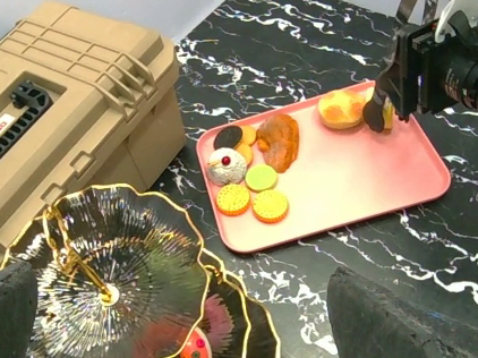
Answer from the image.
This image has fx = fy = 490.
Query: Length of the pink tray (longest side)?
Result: 31.0 cm
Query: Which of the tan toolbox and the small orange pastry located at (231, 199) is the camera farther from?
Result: The small orange pastry
